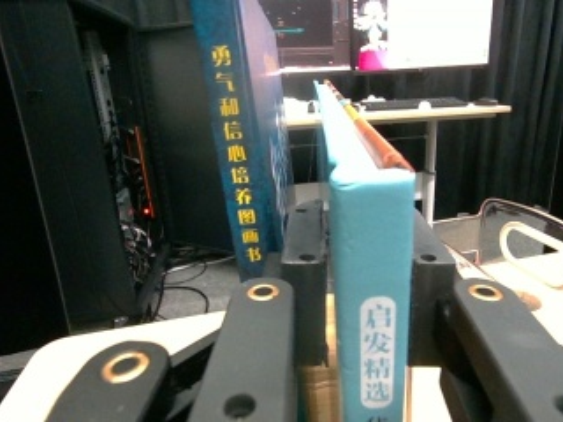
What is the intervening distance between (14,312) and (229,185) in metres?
1.42

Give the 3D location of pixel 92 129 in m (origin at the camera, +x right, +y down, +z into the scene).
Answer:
(-0.601, -0.262, 1.274)

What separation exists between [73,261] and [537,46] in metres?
2.53

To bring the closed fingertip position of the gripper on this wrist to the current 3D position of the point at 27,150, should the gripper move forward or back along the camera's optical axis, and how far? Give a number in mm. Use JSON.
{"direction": "forward", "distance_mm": 961}

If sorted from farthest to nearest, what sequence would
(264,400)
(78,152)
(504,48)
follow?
(504,48) → (78,152) → (264,400)

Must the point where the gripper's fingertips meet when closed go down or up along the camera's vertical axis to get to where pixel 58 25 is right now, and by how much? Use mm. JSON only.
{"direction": "up", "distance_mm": 550}

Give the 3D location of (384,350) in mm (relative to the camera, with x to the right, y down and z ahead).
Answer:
(18, 25, 66)

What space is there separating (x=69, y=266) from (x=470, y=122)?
2.10 m

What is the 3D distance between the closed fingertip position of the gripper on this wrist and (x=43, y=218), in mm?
1241

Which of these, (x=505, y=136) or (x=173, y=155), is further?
(x=505, y=136)

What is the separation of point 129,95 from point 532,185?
236.1 cm

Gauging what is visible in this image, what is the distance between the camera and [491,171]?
222.2 cm

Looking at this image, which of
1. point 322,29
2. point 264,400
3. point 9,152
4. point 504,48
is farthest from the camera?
point 504,48

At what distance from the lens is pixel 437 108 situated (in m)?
1.46

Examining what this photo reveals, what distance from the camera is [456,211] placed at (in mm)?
2272

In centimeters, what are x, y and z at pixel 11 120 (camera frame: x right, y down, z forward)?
(-69.4, -23.4, 104.3)

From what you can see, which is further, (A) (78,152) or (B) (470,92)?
(B) (470,92)

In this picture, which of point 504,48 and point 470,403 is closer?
point 470,403

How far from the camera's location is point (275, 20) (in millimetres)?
1611

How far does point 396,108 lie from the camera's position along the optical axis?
150.3cm

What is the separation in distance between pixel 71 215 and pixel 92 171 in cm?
17.1

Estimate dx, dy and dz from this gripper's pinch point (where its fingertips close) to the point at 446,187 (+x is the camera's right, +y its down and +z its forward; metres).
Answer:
(0.963, -0.149, 2.089)

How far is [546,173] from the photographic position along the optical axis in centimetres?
228.2

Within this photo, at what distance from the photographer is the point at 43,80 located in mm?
1205

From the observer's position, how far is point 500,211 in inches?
13.44

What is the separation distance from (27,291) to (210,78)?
1377 millimetres

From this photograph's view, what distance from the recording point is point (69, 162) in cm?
129.2
